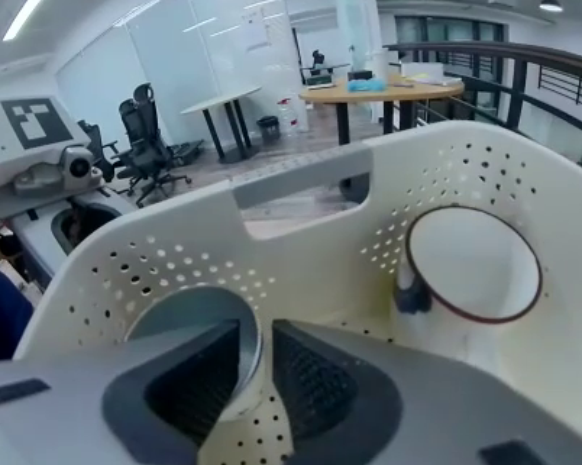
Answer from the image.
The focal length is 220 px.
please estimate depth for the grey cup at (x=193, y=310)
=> 0.4 feet
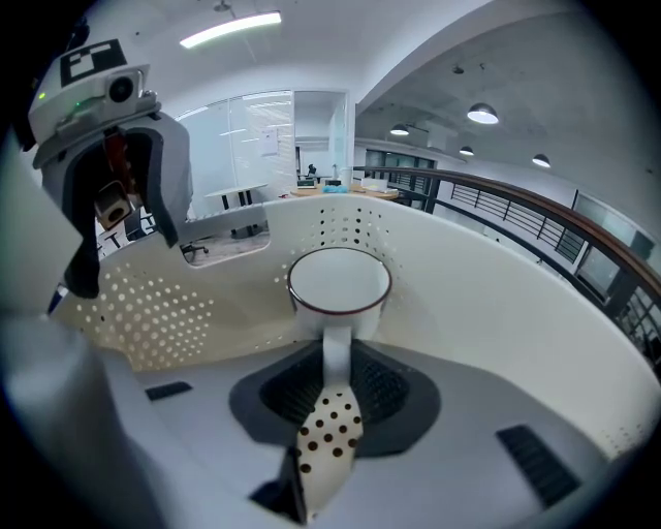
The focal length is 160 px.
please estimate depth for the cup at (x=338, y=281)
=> 0.4 feet
